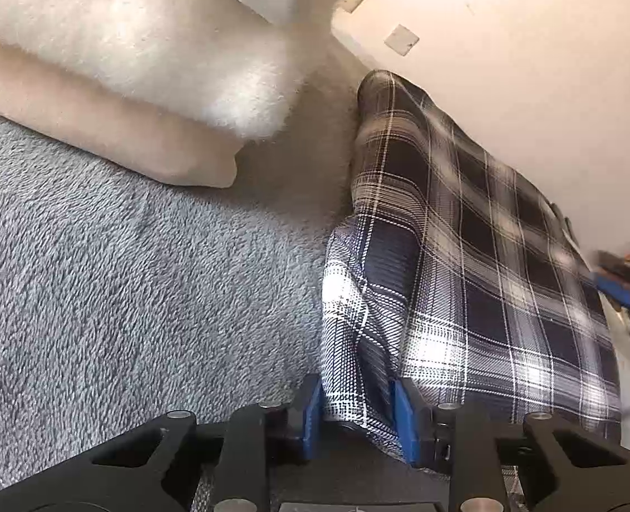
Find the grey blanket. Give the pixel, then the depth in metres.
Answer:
[78, 281], 0.111 metres

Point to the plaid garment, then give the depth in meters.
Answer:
(468, 270), 0.195 meters

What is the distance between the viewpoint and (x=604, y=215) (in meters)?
1.404

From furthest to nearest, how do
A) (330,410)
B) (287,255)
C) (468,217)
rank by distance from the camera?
(468,217), (287,255), (330,410)

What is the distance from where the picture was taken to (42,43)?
0.091m

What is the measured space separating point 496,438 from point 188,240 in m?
0.114

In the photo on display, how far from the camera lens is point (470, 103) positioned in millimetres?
1277

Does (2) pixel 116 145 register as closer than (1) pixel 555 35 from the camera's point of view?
Yes

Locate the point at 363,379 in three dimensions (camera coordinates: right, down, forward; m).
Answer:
(0.015, 0.040, 0.132)

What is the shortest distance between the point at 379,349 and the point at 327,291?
0.031 metres

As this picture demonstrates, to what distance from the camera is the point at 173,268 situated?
133 millimetres

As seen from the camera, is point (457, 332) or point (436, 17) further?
point (436, 17)

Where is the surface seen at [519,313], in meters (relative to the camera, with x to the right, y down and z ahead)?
(0.108, 0.029, 0.201)

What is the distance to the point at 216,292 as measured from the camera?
13.8cm

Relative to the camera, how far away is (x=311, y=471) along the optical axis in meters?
0.120

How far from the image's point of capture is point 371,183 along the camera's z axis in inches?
7.63

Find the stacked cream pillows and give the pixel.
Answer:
[96,53]

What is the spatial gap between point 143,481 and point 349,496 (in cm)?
8.3

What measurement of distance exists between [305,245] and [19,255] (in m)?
0.111

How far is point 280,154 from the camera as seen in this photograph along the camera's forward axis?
196 mm
